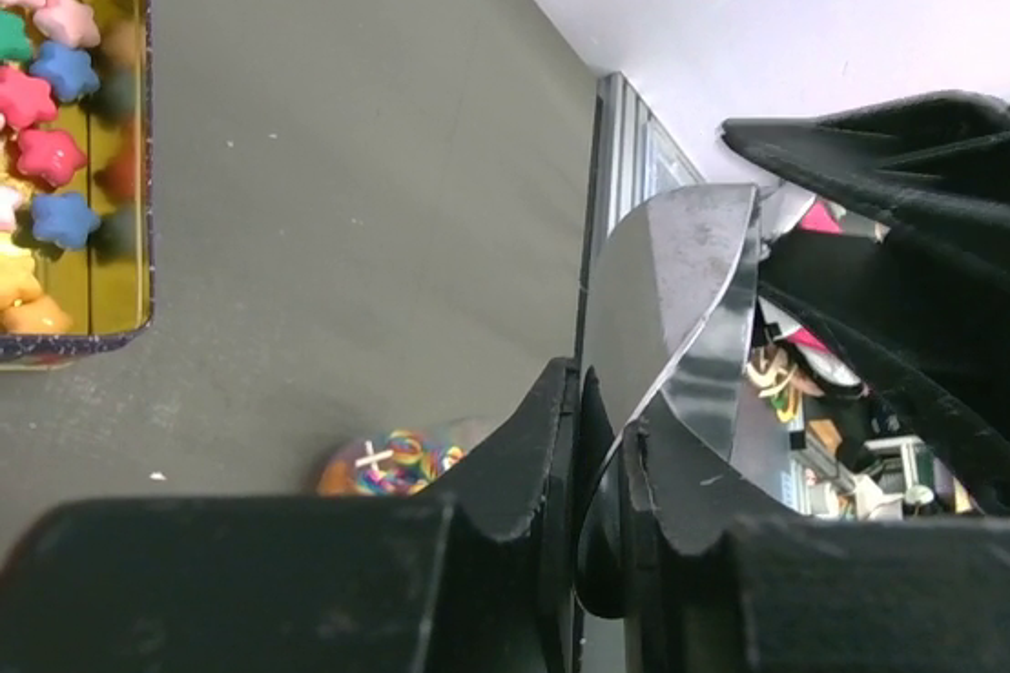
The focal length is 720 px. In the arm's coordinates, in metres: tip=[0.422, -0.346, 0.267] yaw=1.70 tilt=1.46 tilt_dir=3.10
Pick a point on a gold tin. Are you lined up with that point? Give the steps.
Gold tin: at (103, 281)
Going straight down, the gripper lands at: (78, 505)
Offset right in the picture ≈ -0.027 m (measured parallel to the ground, though from here the point appears right of the landing spot)
Offset up in the picture ≈ 0.078 m
Picture right, in the arm's axes = (cos(yaw), sin(yaw)) = (cos(1.70), sin(1.70)) = (-0.129, 0.992)
Picture up, in the arm's axes = (-sin(yaw), cos(yaw)) = (-0.992, -0.129)
Move = offset right × picture right + offset up × picture up = -0.027 × (-0.129, 0.992) + 0.078 × (-0.992, -0.129) = (-0.074, -0.037) m
New position = tip + move = (0.422, -0.346) + (-0.074, -0.037) = (0.348, -0.383) m
Distance to move = √((-0.074)² + (-0.037)²) = 0.083 m
Lined up (within 0.02 m)? 0.083 ≥ 0.02, so no
